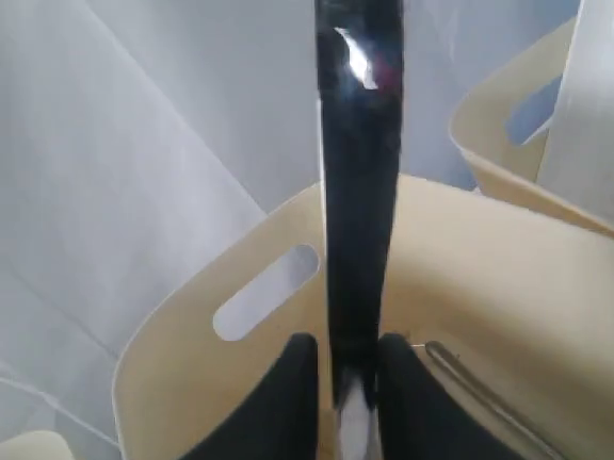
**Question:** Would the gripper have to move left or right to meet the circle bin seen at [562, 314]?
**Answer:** That's right.

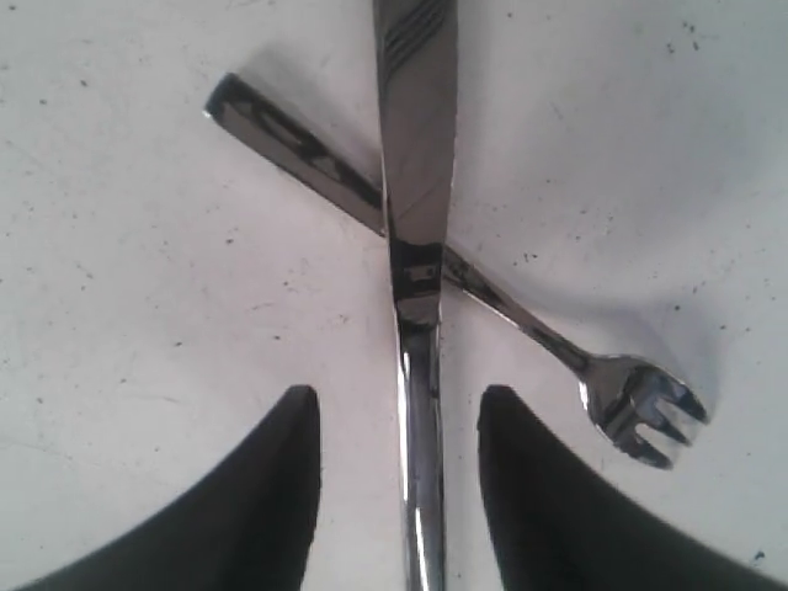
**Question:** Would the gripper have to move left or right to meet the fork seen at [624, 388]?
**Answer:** That's right.

